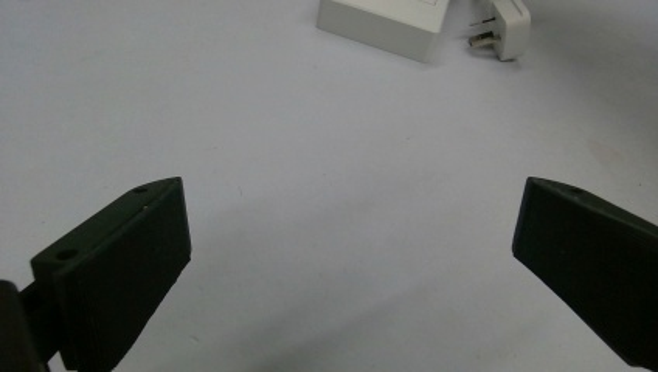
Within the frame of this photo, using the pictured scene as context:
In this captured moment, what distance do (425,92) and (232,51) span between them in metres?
0.13

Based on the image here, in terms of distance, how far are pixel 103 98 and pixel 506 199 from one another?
0.731 ft

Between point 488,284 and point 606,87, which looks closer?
point 488,284

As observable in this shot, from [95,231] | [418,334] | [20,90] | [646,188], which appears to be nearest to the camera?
[95,231]

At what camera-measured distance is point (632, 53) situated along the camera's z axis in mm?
295

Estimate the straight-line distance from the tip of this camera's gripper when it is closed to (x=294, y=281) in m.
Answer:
0.05

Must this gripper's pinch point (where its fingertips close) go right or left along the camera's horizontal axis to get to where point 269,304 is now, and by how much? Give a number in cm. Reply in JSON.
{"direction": "left", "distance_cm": 3.3}

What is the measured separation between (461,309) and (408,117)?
0.374ft

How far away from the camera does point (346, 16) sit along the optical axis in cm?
23.3

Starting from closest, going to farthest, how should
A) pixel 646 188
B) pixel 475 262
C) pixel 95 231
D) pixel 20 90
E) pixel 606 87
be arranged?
pixel 95 231 < pixel 475 262 < pixel 20 90 < pixel 646 188 < pixel 606 87

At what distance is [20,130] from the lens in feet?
0.53

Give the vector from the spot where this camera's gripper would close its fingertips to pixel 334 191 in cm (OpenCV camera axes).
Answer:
(-0.7, 0.1, 5.5)

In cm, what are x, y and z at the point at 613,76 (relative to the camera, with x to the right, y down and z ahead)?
(22.8, -8.8, 26.7)

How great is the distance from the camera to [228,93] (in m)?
0.20

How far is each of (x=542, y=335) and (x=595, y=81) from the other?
8.72 inches

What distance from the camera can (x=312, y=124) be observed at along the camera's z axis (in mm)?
190

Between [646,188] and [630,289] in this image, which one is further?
[646,188]

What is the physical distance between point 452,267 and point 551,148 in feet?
0.38

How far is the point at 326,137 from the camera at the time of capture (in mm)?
186

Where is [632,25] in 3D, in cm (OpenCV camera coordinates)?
(29.6, -15.7, 32.8)

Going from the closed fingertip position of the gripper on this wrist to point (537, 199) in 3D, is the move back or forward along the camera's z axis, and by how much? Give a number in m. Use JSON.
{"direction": "back", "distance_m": 0.026}

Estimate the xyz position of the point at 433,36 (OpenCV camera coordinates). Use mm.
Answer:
(70, -101, 226)

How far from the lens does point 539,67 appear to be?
26.0 centimetres

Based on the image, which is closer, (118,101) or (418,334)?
(418,334)

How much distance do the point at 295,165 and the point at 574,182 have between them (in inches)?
6.33

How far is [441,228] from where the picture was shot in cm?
16.3

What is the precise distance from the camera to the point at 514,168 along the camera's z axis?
193 millimetres
